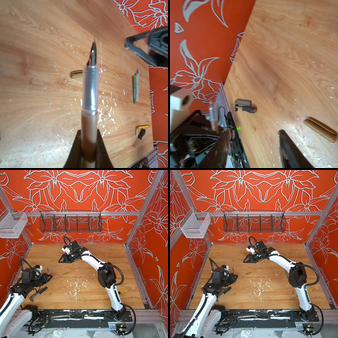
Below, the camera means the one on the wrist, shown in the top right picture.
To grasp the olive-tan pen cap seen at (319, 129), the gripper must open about 2.3 centimetres.
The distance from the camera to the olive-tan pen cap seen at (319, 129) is 19.0 centimetres.
